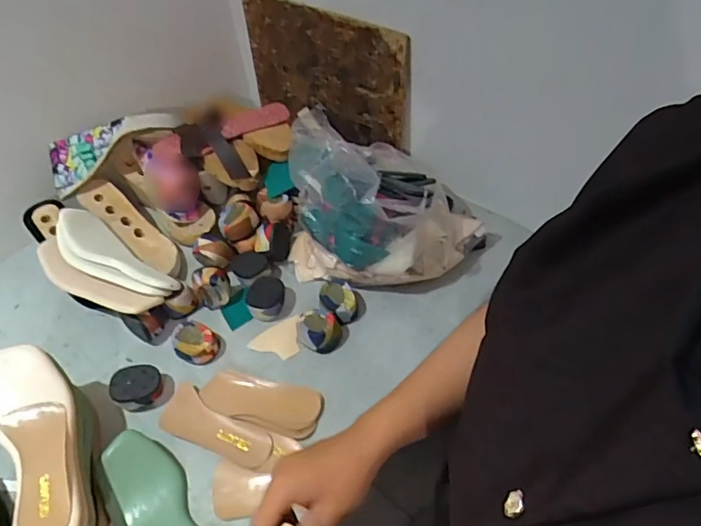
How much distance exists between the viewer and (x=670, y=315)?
0.223 meters

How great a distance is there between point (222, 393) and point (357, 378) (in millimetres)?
175

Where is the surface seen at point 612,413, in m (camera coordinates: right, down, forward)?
(0.121, 0.069, 0.231)

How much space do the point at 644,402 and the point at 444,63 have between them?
0.564 meters

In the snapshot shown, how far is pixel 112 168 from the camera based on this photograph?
82.6 cm

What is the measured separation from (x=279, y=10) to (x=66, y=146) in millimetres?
404

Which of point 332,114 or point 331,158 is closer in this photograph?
point 331,158

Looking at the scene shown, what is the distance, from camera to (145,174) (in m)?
0.827

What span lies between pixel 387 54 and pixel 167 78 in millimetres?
531

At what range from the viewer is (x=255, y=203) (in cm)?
81.4

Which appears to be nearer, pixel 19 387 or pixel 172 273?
pixel 19 387

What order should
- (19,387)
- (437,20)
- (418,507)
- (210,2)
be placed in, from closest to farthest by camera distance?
(19,387)
(437,20)
(210,2)
(418,507)

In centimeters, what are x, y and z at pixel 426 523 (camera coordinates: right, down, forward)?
(17.7, 60.5, 116.2)

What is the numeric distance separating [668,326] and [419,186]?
53.1cm

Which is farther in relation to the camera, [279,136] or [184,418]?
[279,136]

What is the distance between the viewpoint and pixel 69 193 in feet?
2.619

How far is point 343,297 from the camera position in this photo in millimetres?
705

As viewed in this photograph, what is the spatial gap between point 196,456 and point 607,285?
0.518m

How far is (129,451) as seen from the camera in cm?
58.1

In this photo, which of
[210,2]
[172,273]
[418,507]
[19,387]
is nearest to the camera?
[19,387]

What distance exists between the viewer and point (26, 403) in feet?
1.834

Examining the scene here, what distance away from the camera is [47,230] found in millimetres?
791

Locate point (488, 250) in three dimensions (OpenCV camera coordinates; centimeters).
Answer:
(21.1, -1.9, 76.5)
